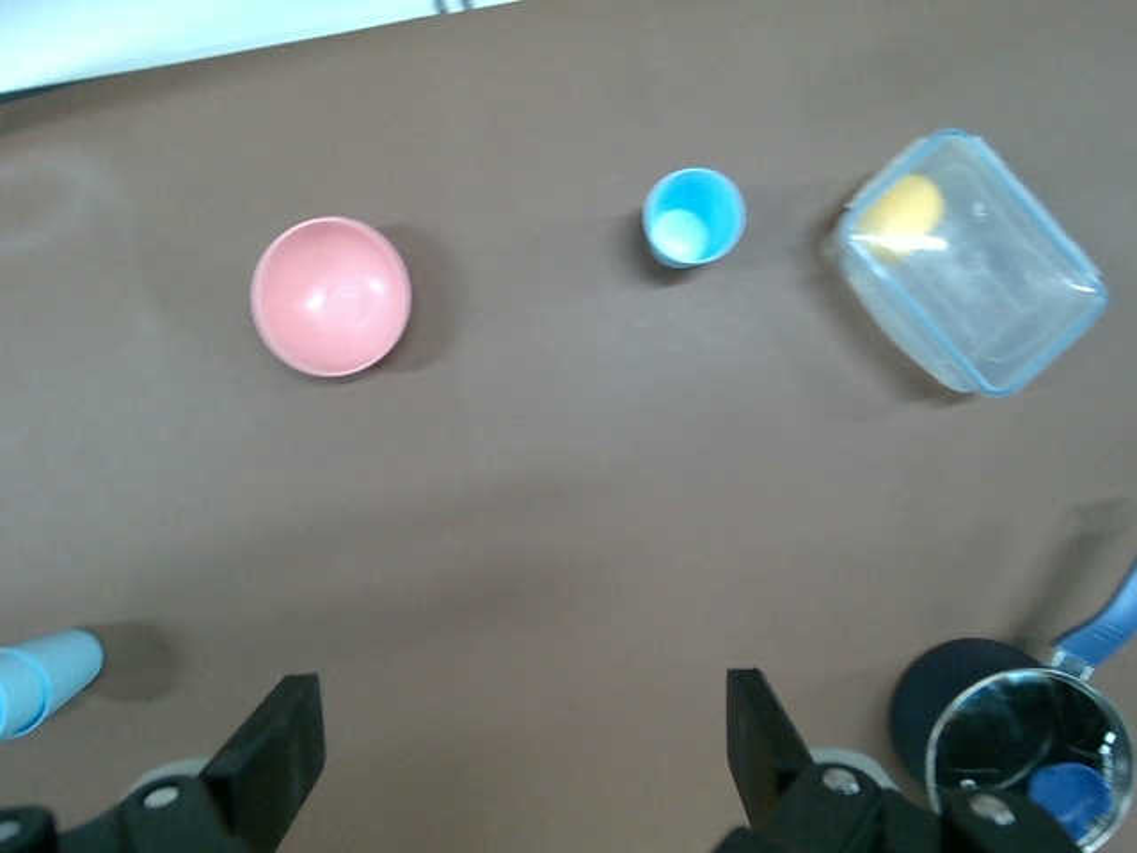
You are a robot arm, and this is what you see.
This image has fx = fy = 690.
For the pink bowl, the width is 13.4 cm.
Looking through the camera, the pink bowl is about 62.1 cm away.
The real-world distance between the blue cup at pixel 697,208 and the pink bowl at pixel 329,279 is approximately 33.9 cm.
